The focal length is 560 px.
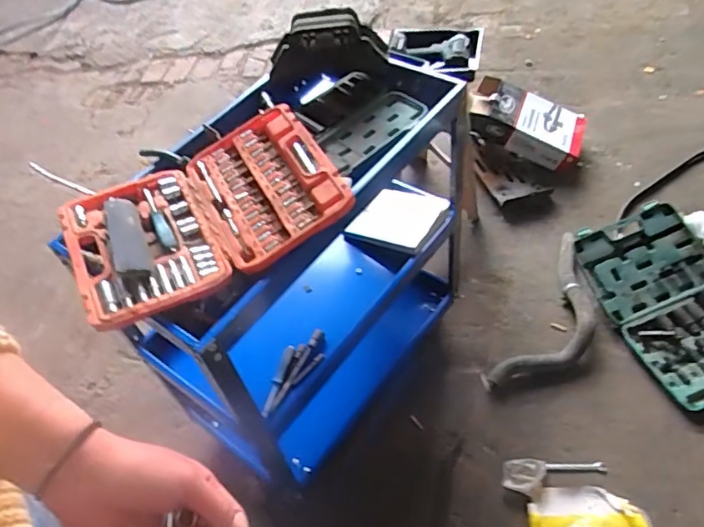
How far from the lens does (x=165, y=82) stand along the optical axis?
247.3 centimetres

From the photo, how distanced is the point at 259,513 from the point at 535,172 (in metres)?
1.290

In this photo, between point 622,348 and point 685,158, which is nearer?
point 622,348

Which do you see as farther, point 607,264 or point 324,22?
point 607,264

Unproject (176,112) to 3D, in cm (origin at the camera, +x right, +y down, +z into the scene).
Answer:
(-73.5, -63.1, 233.2)

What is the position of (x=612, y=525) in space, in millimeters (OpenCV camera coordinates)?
(522, 526, 1116)

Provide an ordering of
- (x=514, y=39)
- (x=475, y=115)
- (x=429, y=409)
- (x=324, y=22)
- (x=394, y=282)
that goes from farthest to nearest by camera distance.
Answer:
(x=514, y=39) → (x=475, y=115) → (x=429, y=409) → (x=394, y=282) → (x=324, y=22)

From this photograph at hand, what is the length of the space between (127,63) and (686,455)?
260.1 centimetres

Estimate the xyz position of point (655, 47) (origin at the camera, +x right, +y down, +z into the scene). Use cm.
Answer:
(120.8, -85.9, 221.8)

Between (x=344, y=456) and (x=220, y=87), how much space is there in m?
1.723

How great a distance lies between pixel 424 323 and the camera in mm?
1467

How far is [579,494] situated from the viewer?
1165mm

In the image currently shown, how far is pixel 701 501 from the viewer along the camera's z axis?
113.1cm

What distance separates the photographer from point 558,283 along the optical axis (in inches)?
59.32

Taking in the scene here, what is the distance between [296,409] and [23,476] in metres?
0.689

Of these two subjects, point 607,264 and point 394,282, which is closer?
point 394,282

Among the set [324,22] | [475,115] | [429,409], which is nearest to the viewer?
[324,22]

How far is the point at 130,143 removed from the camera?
2.208 metres

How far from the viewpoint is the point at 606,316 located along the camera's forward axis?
1.422m

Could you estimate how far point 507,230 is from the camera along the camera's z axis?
166.3 cm

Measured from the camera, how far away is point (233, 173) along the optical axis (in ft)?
2.816

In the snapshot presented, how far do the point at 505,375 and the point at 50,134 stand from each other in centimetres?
208.1

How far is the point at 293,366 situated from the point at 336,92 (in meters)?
0.528
